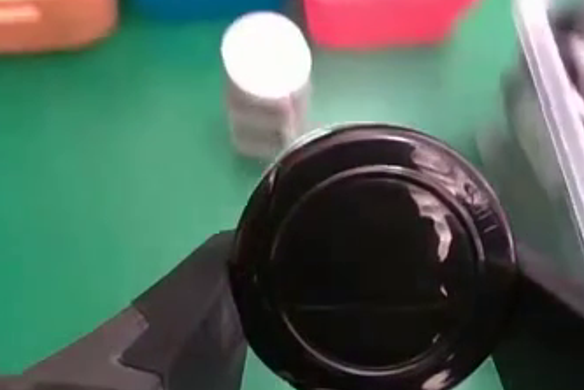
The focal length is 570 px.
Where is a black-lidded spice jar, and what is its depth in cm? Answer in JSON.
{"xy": [376, 271], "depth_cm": 8.8}
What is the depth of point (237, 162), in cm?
39.7
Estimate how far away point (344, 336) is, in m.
0.088
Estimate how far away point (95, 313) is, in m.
0.355
